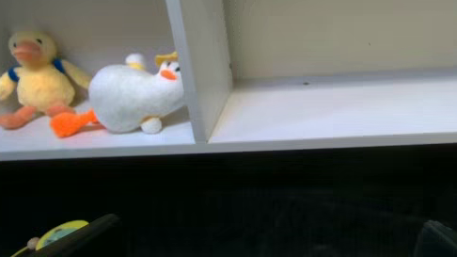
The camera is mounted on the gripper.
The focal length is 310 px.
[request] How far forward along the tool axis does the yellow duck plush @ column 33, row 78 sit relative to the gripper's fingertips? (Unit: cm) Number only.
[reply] 30.7
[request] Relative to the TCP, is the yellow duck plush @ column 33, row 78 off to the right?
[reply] No.
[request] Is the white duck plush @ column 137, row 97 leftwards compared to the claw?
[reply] Yes.
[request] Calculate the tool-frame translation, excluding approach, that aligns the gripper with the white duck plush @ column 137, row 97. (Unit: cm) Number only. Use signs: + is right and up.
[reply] [-14.7, -5.3]
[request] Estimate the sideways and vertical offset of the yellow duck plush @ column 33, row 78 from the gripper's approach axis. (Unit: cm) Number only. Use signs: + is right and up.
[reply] [-32.0, -6.0]
